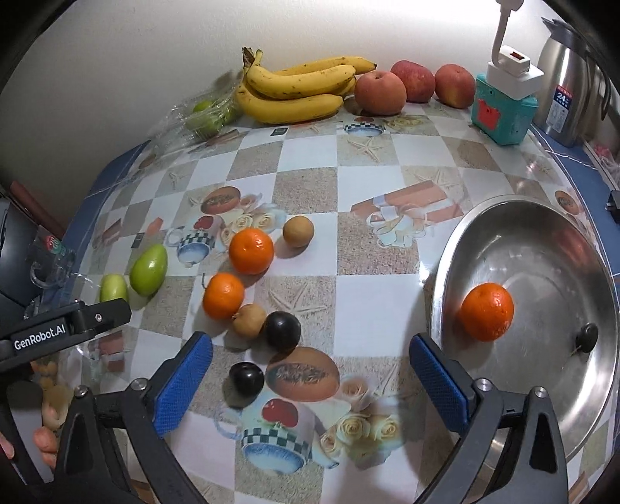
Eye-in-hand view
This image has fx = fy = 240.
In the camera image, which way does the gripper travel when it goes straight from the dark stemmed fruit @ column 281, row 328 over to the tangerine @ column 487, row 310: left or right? Right.
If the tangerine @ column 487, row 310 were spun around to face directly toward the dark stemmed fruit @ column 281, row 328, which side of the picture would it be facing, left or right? Left.
